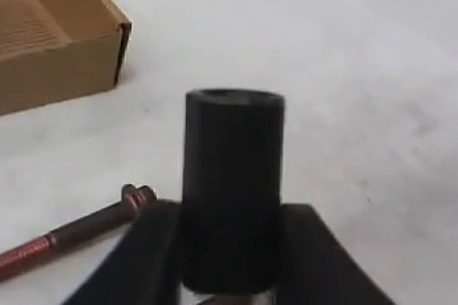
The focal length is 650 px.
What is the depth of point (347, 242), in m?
0.296
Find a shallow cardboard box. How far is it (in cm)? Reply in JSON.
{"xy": [63, 70], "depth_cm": 32.4}
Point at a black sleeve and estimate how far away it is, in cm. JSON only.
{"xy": [232, 150], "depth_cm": 11.1}
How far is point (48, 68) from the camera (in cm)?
31.7
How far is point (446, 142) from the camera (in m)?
0.376
